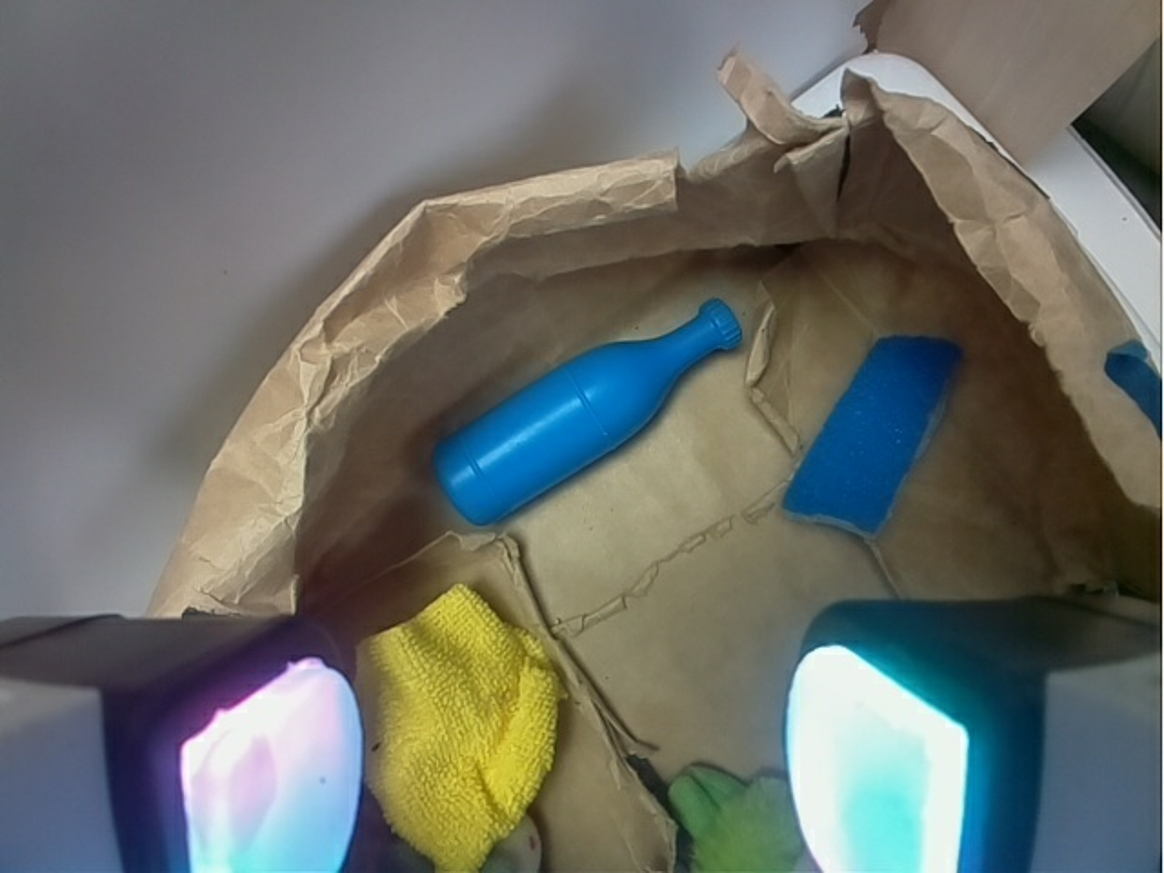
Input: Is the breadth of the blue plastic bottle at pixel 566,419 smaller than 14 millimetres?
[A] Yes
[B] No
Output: [B]
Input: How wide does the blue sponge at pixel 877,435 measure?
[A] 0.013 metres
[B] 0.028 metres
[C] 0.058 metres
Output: [B]
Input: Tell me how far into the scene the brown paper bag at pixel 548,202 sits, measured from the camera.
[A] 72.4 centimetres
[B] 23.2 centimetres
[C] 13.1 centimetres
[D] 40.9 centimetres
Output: [C]
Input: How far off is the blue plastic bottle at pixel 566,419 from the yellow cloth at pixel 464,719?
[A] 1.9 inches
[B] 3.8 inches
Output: [B]
